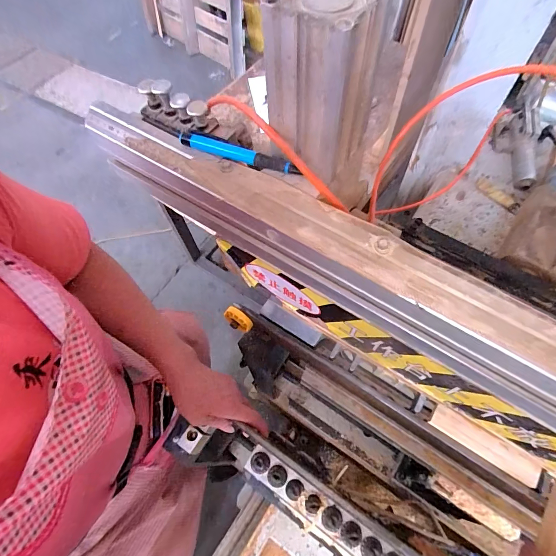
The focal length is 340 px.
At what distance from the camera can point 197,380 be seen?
1.423 feet

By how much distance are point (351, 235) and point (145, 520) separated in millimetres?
548

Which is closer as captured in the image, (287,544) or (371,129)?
(287,544)

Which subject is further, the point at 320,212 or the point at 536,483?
the point at 536,483

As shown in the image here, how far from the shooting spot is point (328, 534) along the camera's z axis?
0.473 metres

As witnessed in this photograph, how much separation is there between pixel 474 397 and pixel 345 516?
301mm

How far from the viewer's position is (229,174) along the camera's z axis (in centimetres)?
30.4

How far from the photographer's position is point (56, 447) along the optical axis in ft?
0.740

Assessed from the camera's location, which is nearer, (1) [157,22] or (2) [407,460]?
(2) [407,460]

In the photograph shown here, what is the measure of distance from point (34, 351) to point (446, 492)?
608 mm

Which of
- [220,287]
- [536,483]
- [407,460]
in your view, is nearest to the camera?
[536,483]

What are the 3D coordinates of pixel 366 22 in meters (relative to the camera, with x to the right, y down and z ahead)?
(0.057, -0.162, 0.219)

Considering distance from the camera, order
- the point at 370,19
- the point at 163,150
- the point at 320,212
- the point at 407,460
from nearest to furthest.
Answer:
the point at 370,19
the point at 320,212
the point at 163,150
the point at 407,460

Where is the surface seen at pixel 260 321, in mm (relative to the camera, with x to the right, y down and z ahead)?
(-26, 66, 503)

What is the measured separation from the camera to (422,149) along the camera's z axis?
31.89 inches

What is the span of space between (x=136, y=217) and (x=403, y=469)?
1699 millimetres

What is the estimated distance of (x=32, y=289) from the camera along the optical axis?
24.1 centimetres

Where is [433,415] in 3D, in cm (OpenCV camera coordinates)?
(19.8, 17.5, 42.1)

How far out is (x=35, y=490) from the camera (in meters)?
0.207

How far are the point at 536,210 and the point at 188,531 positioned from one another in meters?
0.844

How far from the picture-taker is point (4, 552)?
199 mm

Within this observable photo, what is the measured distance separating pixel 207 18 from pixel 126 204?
1.103 meters

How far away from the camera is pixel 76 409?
9.50 inches
